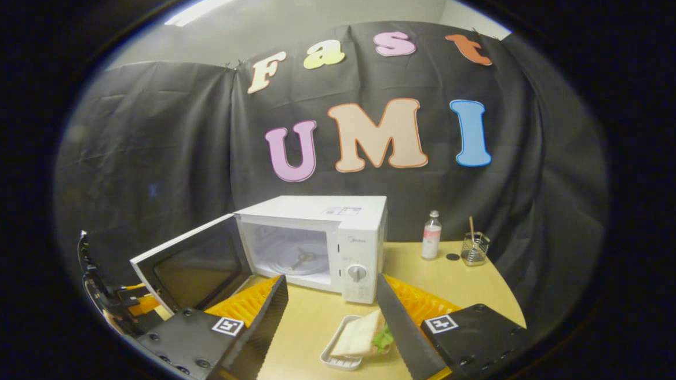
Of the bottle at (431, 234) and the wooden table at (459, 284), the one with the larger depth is the bottle.
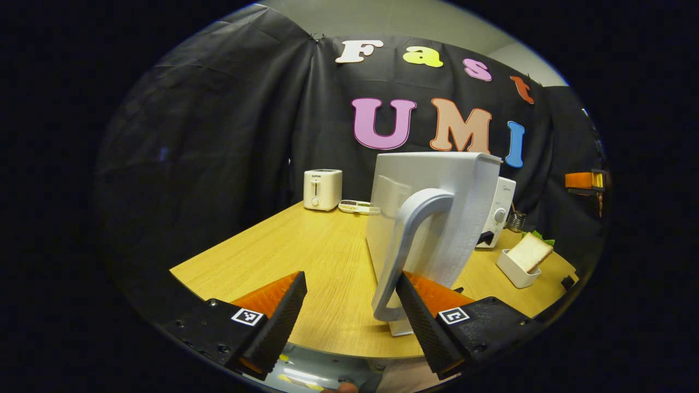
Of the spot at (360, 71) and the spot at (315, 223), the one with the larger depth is the spot at (360, 71).
